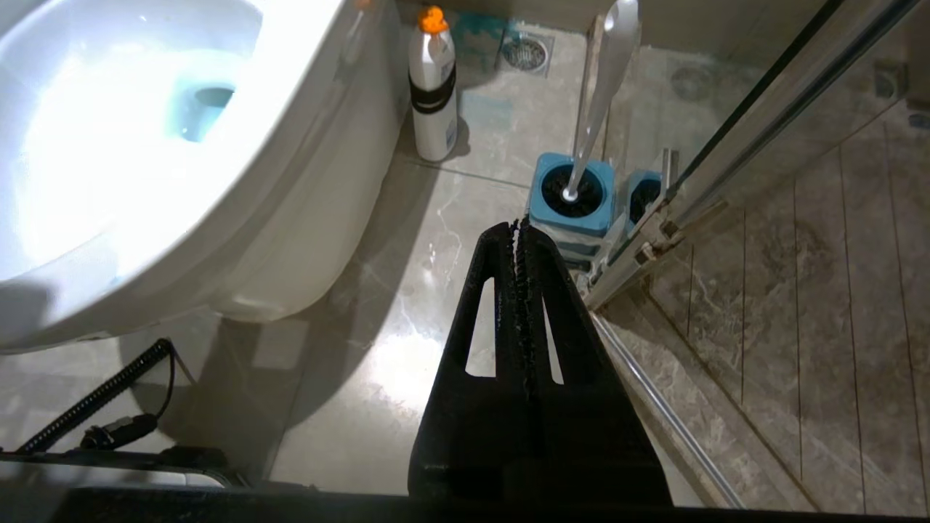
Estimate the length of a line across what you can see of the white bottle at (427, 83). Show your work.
Actual size: about 5.8 cm
Edge pixels: (410, 84), (454, 82)
Apparent size = sqrt((454 - 410)^2 + (84 - 82)^2) = 44 px
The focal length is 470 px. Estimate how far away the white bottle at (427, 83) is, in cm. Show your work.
Depth = focal length * actual size / apparent size = 470 * 5.8 / 44 = 62.0 cm
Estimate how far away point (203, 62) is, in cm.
53.2
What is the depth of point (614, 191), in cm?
56.1
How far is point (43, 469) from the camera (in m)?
0.37
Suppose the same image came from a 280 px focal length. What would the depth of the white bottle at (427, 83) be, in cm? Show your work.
Depth = focal length * actual size / apparent size = 280 * 5.8 / 44 = 36.9 cm
